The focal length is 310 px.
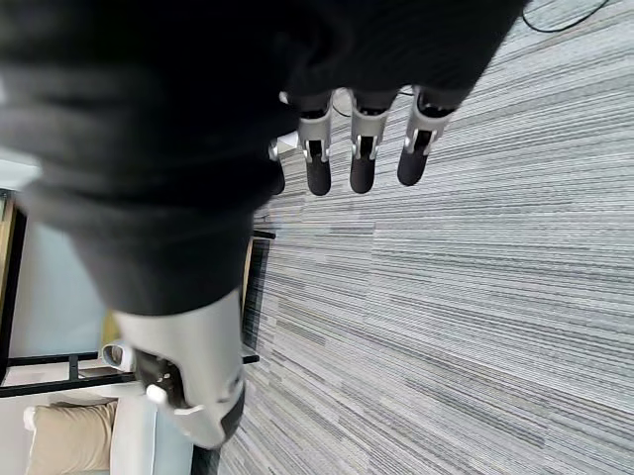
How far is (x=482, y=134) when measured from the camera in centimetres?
67.8

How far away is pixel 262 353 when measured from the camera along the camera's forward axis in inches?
50.63

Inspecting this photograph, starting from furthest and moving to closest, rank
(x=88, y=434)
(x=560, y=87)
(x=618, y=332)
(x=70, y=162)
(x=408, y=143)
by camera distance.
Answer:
(x=88, y=434) > (x=560, y=87) > (x=618, y=332) > (x=408, y=143) > (x=70, y=162)

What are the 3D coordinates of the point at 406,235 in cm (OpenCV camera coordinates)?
(27.4, -5.0, 80.5)

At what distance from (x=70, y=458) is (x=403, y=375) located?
162.4 centimetres

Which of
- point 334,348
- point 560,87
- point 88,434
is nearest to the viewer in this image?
point 560,87

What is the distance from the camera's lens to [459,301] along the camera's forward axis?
2.221 ft

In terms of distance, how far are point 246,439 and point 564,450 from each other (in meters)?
1.122

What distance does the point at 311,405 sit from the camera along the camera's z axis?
1.005 meters

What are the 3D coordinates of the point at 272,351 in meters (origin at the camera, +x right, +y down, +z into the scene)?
(-0.109, 0.384, 1.225)

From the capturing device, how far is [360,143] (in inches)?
6.29

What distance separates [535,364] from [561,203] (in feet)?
0.955

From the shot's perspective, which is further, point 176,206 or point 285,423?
point 285,423

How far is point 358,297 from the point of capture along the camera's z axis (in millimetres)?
907

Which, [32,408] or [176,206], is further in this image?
[32,408]

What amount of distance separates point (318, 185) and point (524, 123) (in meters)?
0.652

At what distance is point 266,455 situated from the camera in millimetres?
1159

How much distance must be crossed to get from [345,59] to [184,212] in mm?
43

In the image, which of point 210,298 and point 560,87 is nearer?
point 210,298

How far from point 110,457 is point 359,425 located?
4.416 feet

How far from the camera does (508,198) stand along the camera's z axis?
622 mm

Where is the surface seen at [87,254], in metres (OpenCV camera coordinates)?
(-0.036, 0.000, 0.053)

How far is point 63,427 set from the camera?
142.9 centimetres
